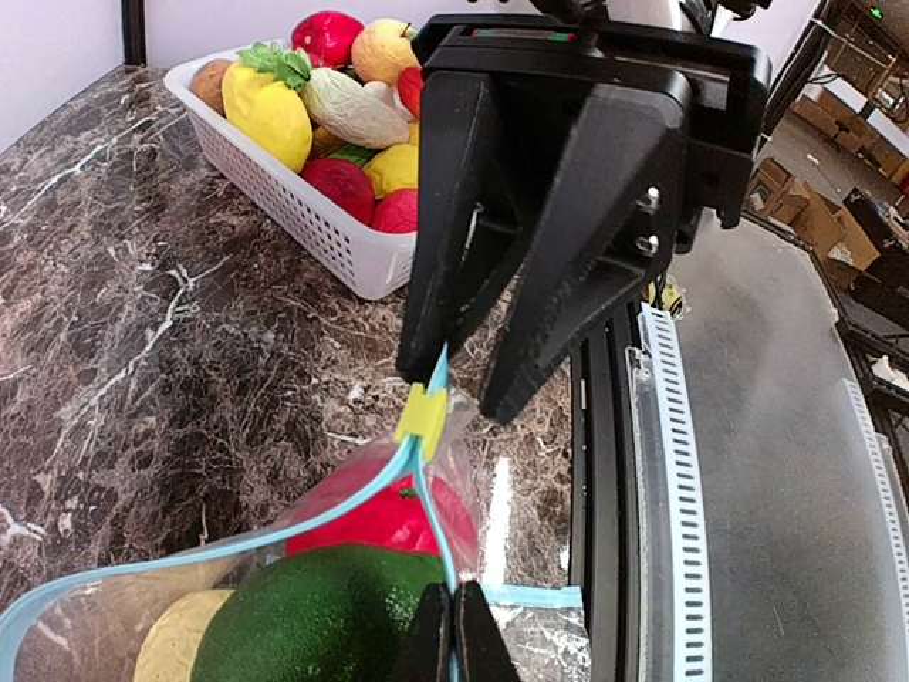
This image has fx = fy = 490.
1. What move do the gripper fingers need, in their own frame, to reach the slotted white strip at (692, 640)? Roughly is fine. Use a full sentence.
Go 18 cm to the right, 22 cm down and 11 cm forward.
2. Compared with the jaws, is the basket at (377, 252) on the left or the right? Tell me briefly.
Confirmed: left.
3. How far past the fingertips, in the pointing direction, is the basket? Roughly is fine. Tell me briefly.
23 cm forward.
